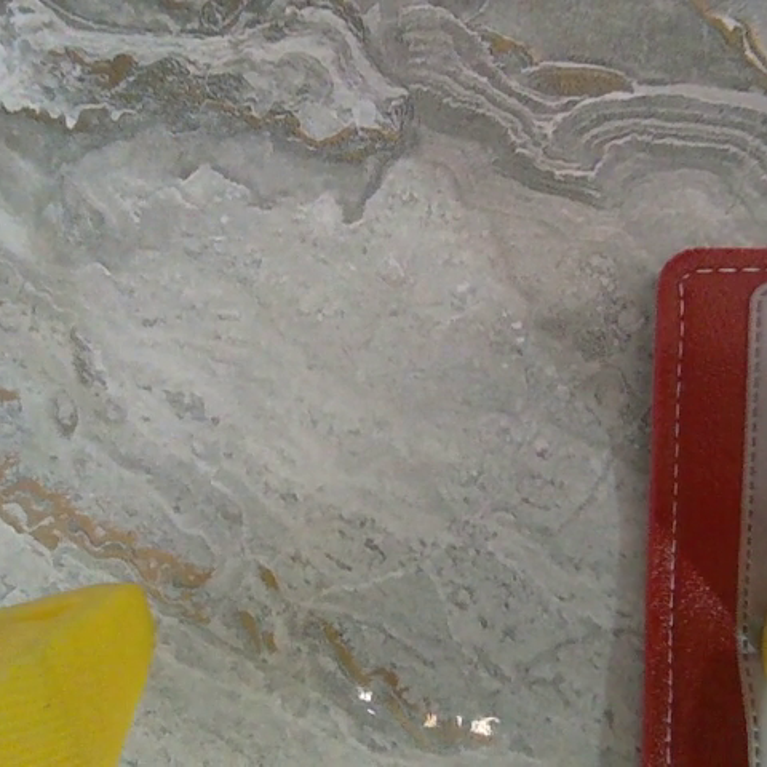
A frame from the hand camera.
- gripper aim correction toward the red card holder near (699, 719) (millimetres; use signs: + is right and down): [37, 16]
